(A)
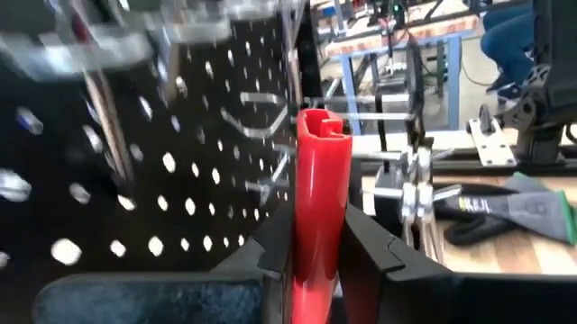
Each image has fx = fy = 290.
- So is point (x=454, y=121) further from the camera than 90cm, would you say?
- Yes
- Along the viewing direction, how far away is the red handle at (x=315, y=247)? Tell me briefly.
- Its depth is about 8.5cm.
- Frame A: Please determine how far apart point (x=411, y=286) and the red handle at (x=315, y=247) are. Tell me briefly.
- Straight line: 3.9cm.
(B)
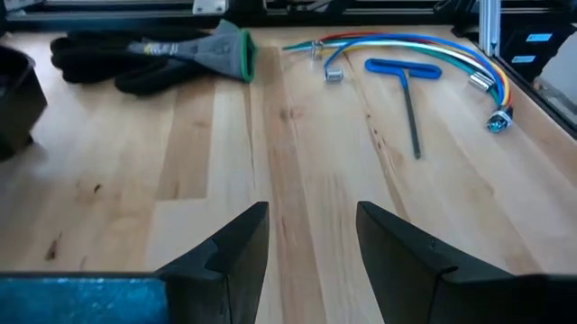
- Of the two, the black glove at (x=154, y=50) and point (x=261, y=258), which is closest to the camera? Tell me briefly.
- It's point (x=261, y=258).
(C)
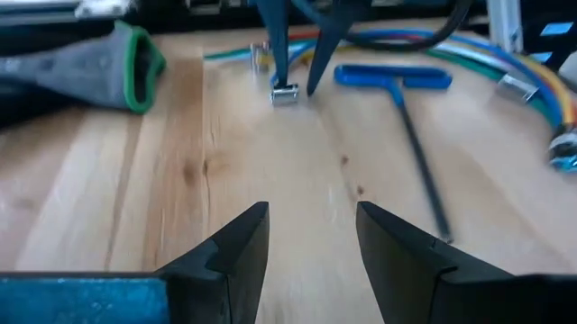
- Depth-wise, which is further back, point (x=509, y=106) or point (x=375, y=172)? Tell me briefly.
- Point (x=509, y=106) is further away.
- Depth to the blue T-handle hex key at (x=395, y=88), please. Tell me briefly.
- 24.3cm from the camera.
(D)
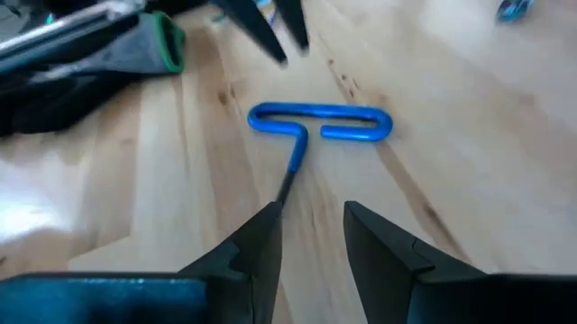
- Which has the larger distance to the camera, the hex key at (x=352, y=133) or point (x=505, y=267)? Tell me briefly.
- The hex key at (x=352, y=133) is deeper.
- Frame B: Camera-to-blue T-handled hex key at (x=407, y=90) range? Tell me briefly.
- I'd say 37.1cm.
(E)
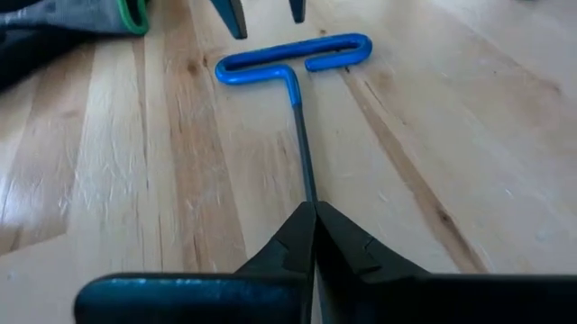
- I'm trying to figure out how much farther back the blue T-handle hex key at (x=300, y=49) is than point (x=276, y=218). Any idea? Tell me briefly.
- 6.2cm behind.
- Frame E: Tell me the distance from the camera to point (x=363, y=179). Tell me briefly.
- That's 14.0cm.
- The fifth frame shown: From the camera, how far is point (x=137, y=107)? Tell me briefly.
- Estimated at 19.6cm.
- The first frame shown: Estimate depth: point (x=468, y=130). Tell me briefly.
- It's 64.5cm away.
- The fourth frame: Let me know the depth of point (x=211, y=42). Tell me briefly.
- It's about 32.3cm away.
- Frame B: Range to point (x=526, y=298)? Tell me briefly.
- That's 3.9cm.
